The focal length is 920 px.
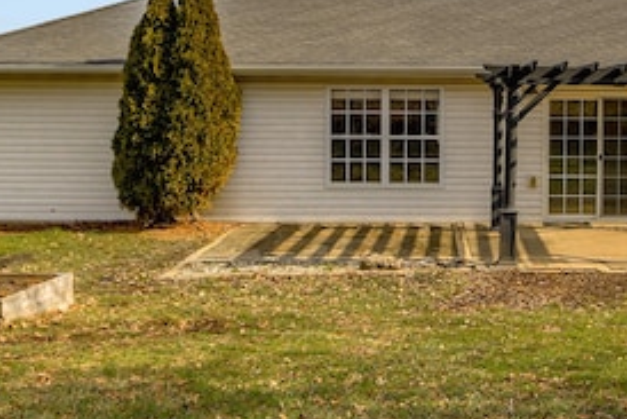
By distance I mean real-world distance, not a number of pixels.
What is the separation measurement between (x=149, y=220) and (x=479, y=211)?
4.93 metres

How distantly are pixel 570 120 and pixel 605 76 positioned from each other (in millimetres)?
3049

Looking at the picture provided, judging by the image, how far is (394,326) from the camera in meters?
7.44

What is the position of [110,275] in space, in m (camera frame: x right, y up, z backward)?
(-2.11, -0.68, -10.24)

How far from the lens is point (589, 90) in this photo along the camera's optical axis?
45.1 feet

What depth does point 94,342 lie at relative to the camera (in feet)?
23.1

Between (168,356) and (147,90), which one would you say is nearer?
(168,356)

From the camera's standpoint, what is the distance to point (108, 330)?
7464 mm

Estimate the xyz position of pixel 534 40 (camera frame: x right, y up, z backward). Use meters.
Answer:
(3.55, 2.73, -14.34)

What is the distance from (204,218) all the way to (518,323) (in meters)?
7.89

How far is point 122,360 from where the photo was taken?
21.1 feet

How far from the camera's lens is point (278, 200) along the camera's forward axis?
568 inches

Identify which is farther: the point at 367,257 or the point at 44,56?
the point at 44,56

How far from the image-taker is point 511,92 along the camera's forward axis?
11097 mm

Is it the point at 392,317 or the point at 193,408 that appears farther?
the point at 392,317

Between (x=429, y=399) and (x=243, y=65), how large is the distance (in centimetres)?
925

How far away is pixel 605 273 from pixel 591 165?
457 centimetres

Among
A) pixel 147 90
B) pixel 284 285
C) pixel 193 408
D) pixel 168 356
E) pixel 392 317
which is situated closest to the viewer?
pixel 193 408

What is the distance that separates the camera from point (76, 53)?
1443 cm

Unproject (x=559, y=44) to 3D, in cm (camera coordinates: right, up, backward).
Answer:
(391, 262, -1413)

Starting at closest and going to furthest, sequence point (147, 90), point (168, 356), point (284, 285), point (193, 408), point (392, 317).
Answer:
1. point (193, 408)
2. point (168, 356)
3. point (392, 317)
4. point (284, 285)
5. point (147, 90)

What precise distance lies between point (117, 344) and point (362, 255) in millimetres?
4792

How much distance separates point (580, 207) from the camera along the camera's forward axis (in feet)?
46.4
